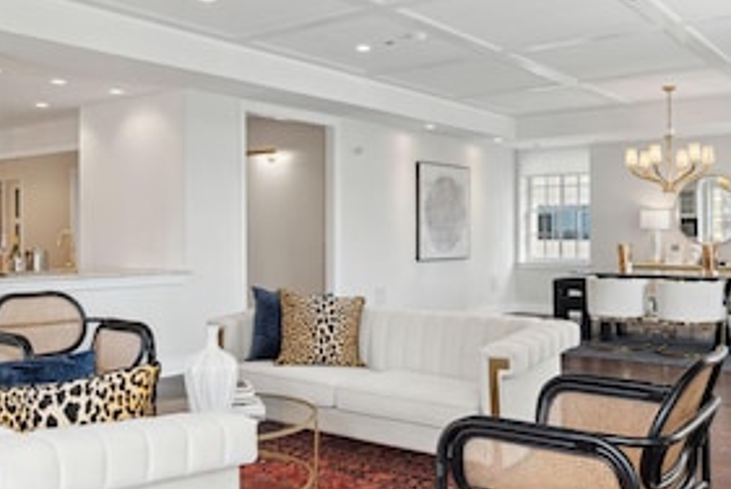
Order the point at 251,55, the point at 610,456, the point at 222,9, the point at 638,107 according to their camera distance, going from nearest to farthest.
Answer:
1. the point at 610,456
2. the point at 222,9
3. the point at 251,55
4. the point at 638,107

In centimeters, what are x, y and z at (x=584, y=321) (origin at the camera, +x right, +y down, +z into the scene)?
(265, 92, 973)

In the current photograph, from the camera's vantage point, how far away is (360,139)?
347 inches

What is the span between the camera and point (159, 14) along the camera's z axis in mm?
5407

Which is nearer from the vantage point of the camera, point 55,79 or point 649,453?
point 649,453

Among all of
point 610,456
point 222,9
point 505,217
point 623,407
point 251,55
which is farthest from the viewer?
point 505,217

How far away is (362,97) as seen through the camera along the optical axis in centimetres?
774

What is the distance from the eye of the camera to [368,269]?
355 inches

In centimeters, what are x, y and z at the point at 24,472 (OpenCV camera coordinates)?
(-75, 50, 178)

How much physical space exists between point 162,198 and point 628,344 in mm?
5106

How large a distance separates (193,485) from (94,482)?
0.37m

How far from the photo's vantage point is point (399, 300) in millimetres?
9475

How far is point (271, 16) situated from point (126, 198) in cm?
266

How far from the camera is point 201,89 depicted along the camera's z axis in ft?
22.2

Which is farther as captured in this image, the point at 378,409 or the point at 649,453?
the point at 378,409

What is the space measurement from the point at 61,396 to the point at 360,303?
286cm

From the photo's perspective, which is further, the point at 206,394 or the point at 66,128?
the point at 66,128

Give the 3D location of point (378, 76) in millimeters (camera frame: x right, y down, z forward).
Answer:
(125, -1598, 7618)

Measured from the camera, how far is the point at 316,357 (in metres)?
4.81

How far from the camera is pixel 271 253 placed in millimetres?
9351

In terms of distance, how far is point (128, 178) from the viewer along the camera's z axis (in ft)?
24.0

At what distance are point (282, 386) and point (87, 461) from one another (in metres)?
2.75

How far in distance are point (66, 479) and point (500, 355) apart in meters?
2.36
